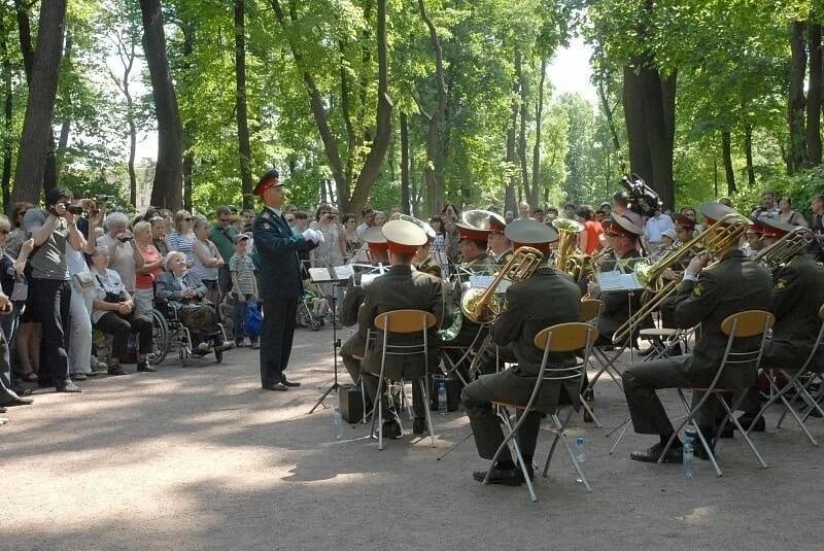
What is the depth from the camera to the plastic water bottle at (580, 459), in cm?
783.2
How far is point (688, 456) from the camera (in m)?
7.309
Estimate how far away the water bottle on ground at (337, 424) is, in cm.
915.2
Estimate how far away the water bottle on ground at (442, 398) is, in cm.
1007.0
